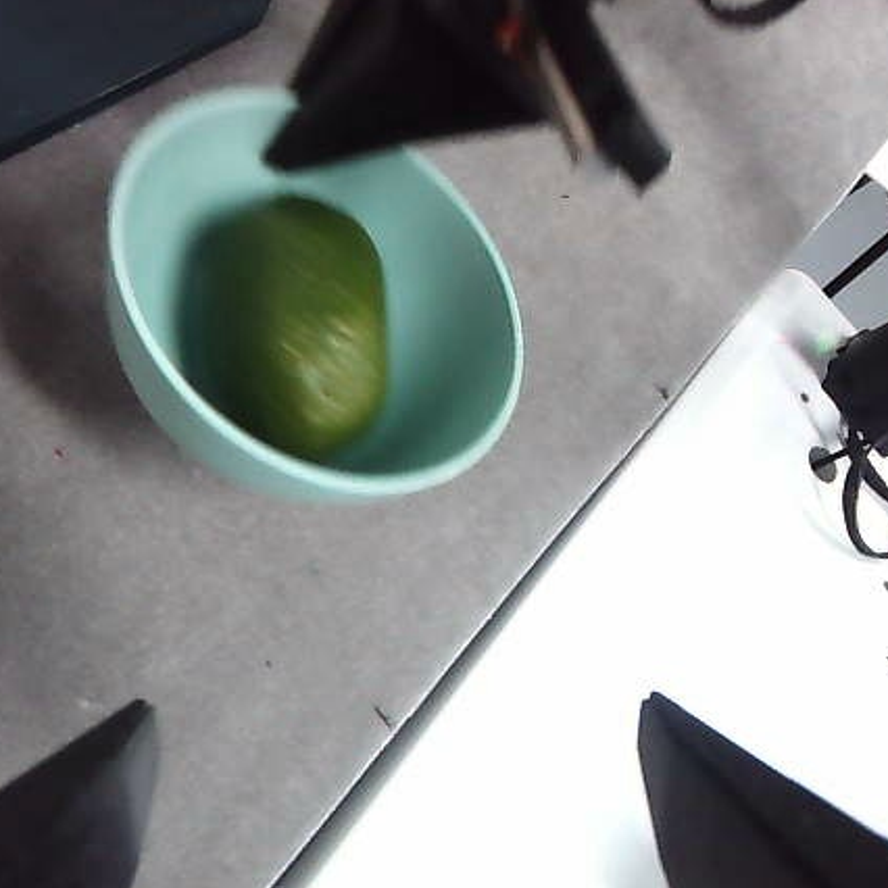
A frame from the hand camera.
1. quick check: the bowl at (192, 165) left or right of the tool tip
left
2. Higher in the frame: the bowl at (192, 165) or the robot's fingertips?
the bowl at (192, 165)
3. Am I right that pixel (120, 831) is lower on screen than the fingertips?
yes
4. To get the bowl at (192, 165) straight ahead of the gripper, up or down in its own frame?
up
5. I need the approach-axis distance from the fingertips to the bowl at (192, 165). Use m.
0.181
